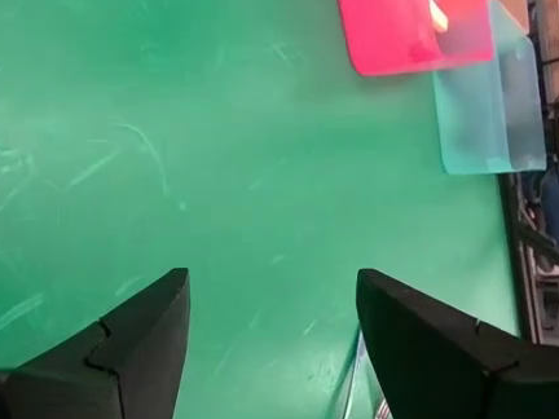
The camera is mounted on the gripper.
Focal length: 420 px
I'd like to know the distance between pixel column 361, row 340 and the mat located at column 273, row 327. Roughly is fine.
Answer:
Around 10 cm.
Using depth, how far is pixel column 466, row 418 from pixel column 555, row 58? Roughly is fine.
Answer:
It comes to 208 cm.
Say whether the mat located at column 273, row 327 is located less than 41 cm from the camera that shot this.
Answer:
Yes.
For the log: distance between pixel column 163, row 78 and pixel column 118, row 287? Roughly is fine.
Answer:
Around 10 cm.
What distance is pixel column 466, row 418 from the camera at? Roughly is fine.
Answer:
Around 7 cm.
